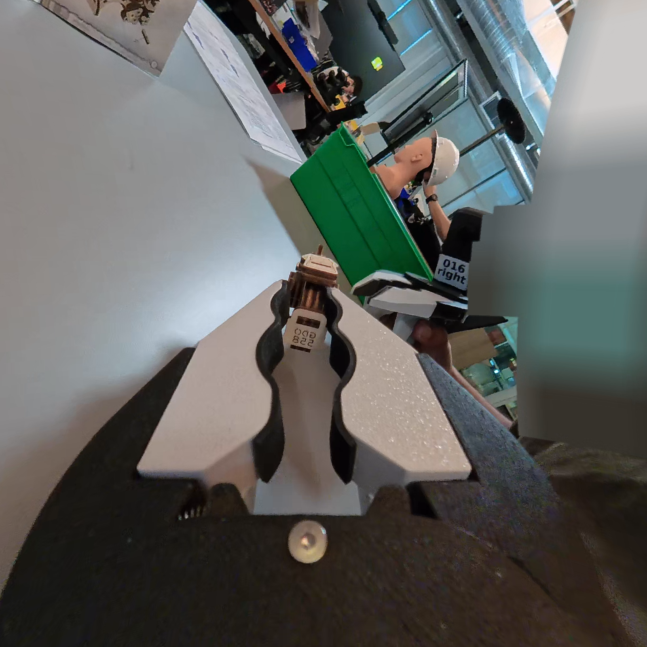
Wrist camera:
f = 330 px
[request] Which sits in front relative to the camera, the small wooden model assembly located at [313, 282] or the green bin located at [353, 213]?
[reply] small wooden model assembly
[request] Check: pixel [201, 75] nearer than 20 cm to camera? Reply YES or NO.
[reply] NO
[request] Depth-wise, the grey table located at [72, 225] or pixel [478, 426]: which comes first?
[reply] pixel [478, 426]
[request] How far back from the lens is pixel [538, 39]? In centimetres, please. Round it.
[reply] 362
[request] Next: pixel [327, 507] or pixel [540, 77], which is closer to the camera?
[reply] pixel [327, 507]
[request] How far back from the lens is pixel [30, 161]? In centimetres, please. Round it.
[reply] 13
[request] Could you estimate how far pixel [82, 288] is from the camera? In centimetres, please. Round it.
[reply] 13
